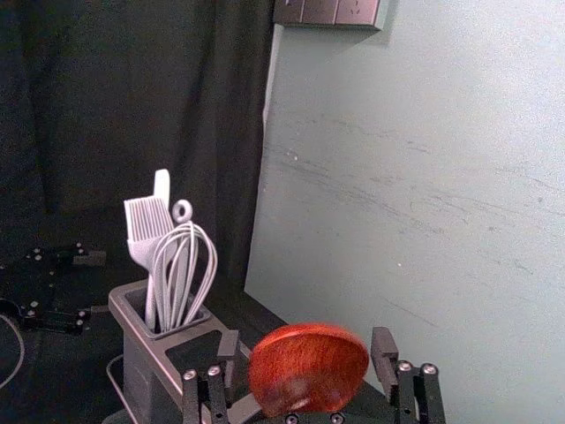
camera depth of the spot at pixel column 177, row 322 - 26.4 cm.
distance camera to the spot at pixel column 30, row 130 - 65.9 cm.
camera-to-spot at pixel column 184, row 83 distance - 78.9 cm.
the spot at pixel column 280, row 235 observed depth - 93.7 cm.
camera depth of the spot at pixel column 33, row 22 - 60.7 cm.
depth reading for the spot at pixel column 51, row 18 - 62.0 cm.
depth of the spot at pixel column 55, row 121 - 68.8 cm.
